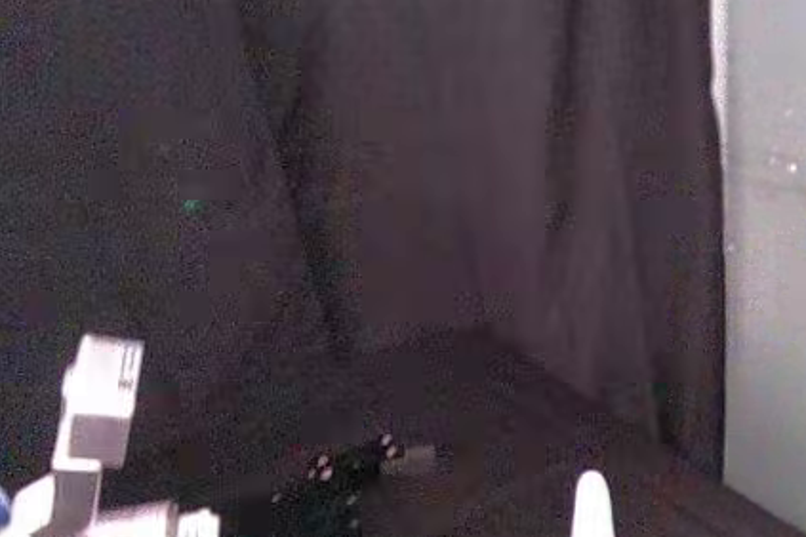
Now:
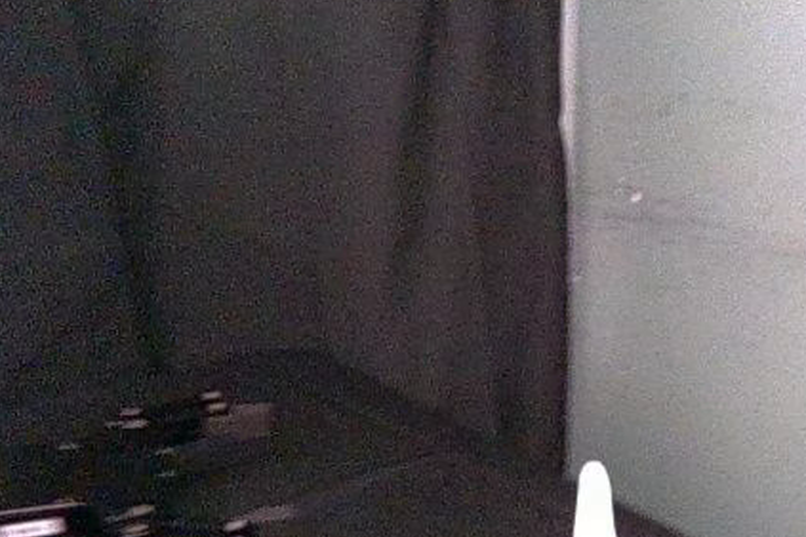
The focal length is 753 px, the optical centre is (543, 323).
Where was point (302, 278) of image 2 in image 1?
[463, 266]
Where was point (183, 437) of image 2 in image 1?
[367, 481]
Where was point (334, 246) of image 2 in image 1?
[491, 233]
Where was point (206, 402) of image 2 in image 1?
[384, 448]
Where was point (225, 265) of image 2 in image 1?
[394, 260]
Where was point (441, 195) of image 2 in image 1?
[590, 176]
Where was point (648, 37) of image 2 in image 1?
out of view
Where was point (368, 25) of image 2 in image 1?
[511, 16]
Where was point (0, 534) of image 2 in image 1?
out of view
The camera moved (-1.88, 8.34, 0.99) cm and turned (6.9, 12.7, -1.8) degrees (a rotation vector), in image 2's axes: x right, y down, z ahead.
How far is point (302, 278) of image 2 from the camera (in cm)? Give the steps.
Match in image 1: (463, 266)
Lens distortion: small
Corrected for the turn = (463, 266) rotated by (-6.9, -12.7, 1.8) degrees = (288, 351)
Parallax in y = 351 - 278 = 73 px
Pixels from centre = 351 - 323 = 28 px
Depth = (focal length * move down - pixels from centre * move ahead) / parallax = (753 * 8.34 - 28 * 0.99) / 73 = (6280.02 - 27.72) / 73 = 6252.3 / 73 = 85.6 cm
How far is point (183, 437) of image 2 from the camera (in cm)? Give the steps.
Match in image 1: (367, 481)
Lens distortion: small
Corrected for the turn = (367, 481) rotated by (-6.9, -12.7, 1.8) degrees = (161, 588)
Parallax in y = 588 - 437 = 151 px
Pixels from centre = 588 - 323 = 265 px
Depth = (focal length * move down - pixels from centre * move ahead) / parallax = (753 * 8.34 - 265 * 0.99) / 151 = (6280.02 - 262.35) / 151 = 6017.67 / 151 = 39.9 cm
